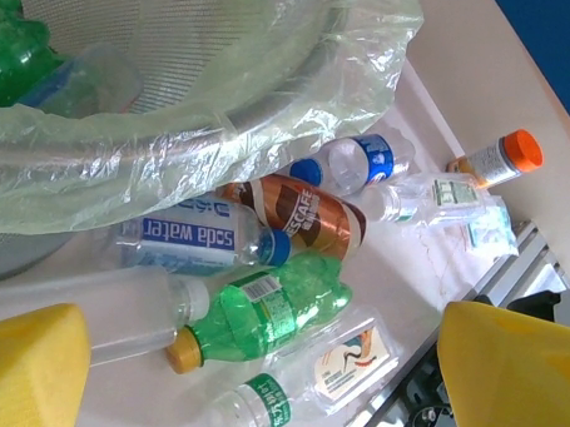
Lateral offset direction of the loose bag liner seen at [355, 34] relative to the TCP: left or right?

right

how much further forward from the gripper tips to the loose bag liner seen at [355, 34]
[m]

0.109 meters

